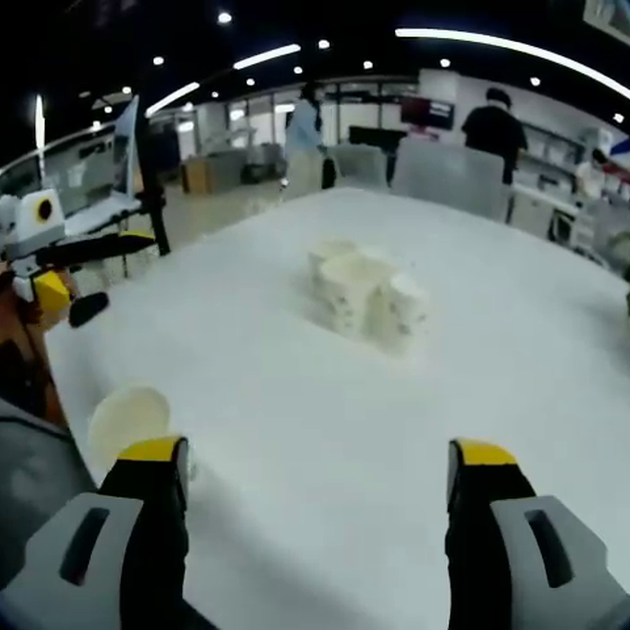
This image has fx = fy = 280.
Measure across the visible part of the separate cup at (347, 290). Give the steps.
Physical size ~ 9.6 cm
Endpoints: (332, 324), (364, 256)
Size in pixels = sqrt((364 - 332)**2 + (324 - 256)**2) = 75 px
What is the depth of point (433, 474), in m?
0.206
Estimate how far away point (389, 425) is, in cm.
25.1
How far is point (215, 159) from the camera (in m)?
4.154
